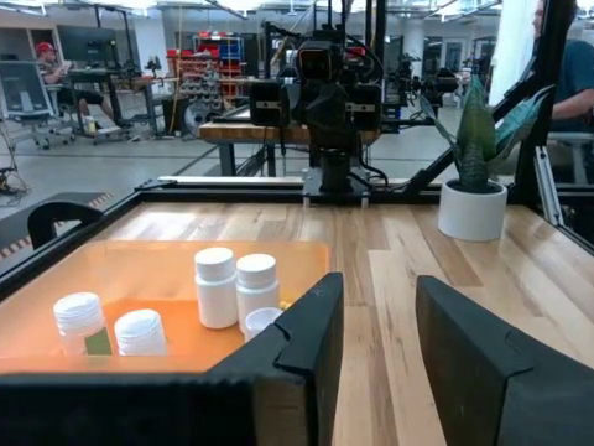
Operator: What's the left-right separation from the fingertips to the white-capped bottle at pixel 259,284 in metres?
Robot: 0.092 m to the left.
Operator: What's the approach distance from the fingertips to the white-capped bottle at pixel 259,284 in metres?
Robot: 0.227 m.
